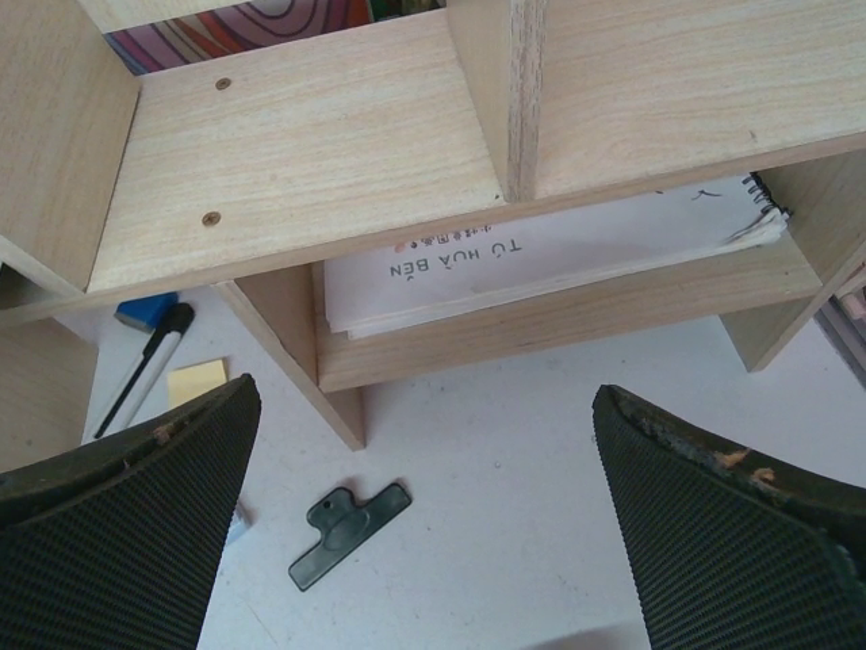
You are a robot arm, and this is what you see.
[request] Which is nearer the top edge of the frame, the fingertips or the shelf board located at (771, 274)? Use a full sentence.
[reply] The shelf board located at (771, 274) is nearer the top of the frame than the fingertips.
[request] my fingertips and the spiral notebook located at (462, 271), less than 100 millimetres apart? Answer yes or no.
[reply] No.
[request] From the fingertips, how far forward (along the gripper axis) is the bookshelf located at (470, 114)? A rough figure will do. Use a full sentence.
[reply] Ignoring sideways offset, the bookshelf located at (470, 114) is ahead of the fingertips along the gripper's pointing direction by 149 millimetres.
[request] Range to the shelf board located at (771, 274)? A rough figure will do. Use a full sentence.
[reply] The distance between the camera and the shelf board located at (771, 274) comes out to 325 millimetres.
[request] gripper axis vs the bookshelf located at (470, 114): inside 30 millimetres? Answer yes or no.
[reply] Yes.
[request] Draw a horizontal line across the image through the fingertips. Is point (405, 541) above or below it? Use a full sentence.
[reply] Point (405, 541) appears below the fingertips in the image.
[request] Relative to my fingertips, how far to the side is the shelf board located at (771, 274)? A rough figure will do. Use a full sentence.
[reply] The left/right gap between the gripper fingers and the shelf board located at (771, 274) measures 208 millimetres to the right.
